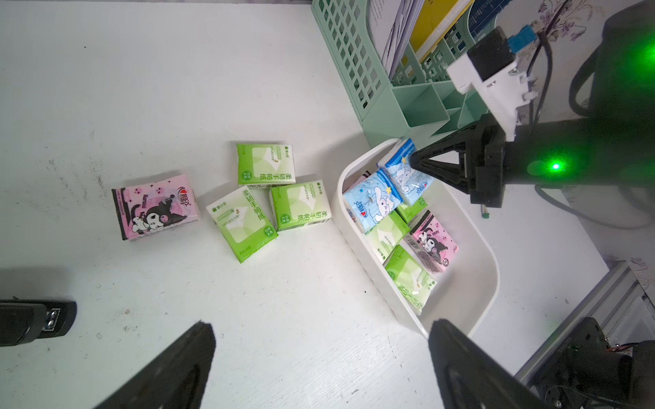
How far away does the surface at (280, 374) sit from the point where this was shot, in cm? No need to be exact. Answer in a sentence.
From the viewpoint of this photo, the surface at (280, 374) is 26 cm away.
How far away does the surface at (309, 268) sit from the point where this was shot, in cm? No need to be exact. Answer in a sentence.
From the viewpoint of this photo, the surface at (309, 268) is 31 cm away.
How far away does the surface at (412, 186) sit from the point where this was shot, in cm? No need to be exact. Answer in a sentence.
From the viewpoint of this photo, the surface at (412, 186) is 32 cm away.
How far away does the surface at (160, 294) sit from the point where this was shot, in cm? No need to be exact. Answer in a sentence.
From the viewpoint of this photo, the surface at (160, 294) is 25 cm away.
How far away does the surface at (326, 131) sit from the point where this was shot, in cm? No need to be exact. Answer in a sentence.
From the viewpoint of this photo, the surface at (326, 131) is 38 cm away.
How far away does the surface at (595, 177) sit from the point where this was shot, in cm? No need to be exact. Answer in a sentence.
From the viewpoint of this photo, the surface at (595, 177) is 19 cm away.
